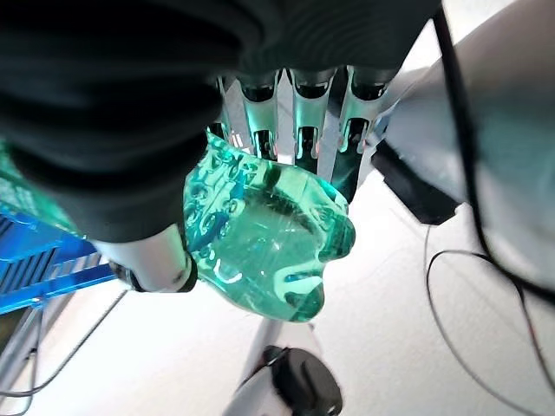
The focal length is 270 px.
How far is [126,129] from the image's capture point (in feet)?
0.16

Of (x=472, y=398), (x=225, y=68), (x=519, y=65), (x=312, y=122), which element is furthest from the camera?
(x=472, y=398)

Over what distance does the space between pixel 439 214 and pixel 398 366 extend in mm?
479

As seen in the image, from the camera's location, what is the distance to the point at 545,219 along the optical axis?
0.301ft

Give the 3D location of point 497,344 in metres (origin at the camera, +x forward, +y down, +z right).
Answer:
(0.501, 0.227, 0.428)

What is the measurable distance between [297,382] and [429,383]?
1.498 feet

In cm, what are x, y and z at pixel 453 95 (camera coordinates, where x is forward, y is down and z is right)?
(10.8, -5.0, 7.5)

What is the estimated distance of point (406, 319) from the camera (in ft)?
1.80

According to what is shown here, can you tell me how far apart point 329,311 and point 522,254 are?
1.682 ft

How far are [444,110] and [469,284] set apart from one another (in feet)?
1.90

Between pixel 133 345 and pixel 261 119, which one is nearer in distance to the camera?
pixel 261 119

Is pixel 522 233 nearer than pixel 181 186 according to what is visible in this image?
No

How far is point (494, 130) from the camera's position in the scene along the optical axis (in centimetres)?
9.9

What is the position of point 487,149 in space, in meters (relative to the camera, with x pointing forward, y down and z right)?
(0.103, -0.027, 0.084)

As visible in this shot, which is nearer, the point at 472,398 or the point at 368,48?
the point at 368,48

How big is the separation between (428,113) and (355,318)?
20.69 inches

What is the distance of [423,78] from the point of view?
13.1cm

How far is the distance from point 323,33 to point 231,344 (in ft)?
1.98

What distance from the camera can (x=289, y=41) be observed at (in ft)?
0.22

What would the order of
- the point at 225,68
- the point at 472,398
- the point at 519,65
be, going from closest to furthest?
the point at 225,68
the point at 519,65
the point at 472,398

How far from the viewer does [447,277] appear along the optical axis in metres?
0.57

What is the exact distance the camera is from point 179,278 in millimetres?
100

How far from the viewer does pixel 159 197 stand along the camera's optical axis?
65 mm
